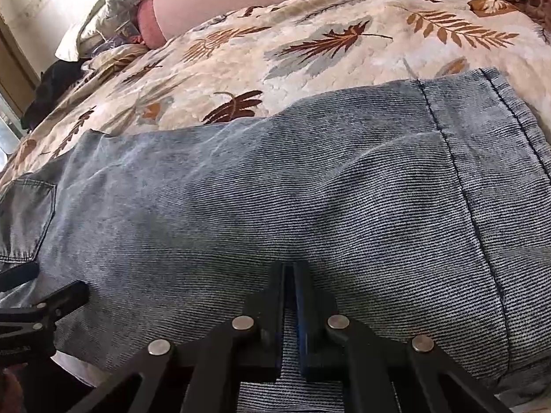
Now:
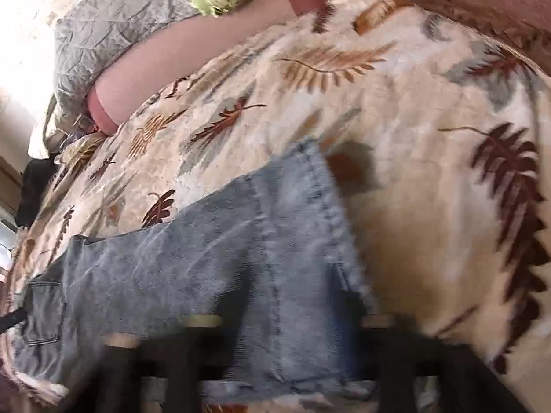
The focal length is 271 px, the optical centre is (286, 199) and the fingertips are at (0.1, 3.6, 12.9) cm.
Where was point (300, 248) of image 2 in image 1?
[509, 180]
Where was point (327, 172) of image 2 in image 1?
[525, 107]
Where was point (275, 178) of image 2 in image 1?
[455, 95]
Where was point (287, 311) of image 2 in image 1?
[506, 260]
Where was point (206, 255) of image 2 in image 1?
[362, 163]
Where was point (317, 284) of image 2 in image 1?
[541, 227]
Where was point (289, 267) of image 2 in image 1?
[498, 200]
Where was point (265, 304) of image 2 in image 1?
[467, 249]
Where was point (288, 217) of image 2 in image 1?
[484, 141]
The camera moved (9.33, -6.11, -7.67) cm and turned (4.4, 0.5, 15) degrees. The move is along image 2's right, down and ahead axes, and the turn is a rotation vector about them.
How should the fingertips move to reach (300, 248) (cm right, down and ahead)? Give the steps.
In image 1: (509, 180)
Lens distortion: too large to triangulate
Depth ≈ 17.6 cm
Right of the camera = (x − centre x) × depth ÷ focal length = (300 − 286) × 17.6 ÷ 271 = 0.9 cm
Down from the camera = (y − centre y) × depth ÷ focal length = (248 − 199) × 17.6 ÷ 271 = 3.2 cm
Offset = (right, down, depth) − fingertips = (0.9, 3.2, 17.6) − (0.1, 3.6, 12.9) = (0.8, -0.4, 4.7) cm
Is that point where the fingertips would close? no
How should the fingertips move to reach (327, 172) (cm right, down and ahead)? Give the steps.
In image 1: (525, 107)
Lens distortion: too large to triangulate
Depth ≈ 18.9 cm
Right of the camera = (x − centre x) × depth ÷ focal length = (327 − 286) × 18.9 ÷ 271 = 2.9 cm
Down from the camera = (y − centre y) × depth ÷ focal length = (172 − 199) × 18.9 ÷ 271 = -1.9 cm
Offset = (right, down, depth) − fingertips = (2.9, -1.9, 18.9) − (0.1, 3.6, 12.9) = (2.8, -5.5, 6.0) cm
Is that point where the fingertips would close? no
